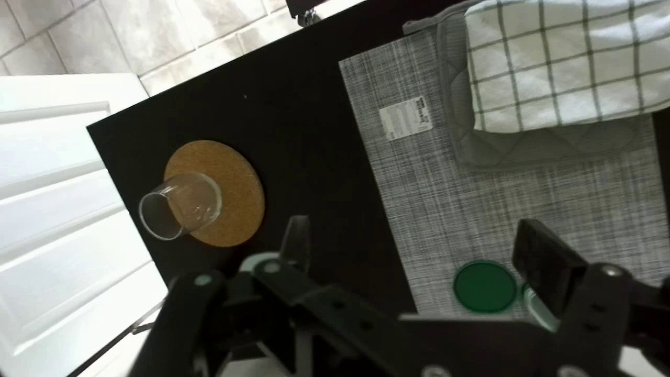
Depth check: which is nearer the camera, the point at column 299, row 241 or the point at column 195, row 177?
The point at column 299, row 241 is the nearer one.
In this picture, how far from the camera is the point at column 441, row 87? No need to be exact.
About 480 millimeters.
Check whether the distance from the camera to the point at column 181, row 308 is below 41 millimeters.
no
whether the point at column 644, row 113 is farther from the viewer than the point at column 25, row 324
no
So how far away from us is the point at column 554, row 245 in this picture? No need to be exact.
I'd estimate 131 millimeters.
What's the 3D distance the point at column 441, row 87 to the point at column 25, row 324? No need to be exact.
Approximately 1124 millimeters.
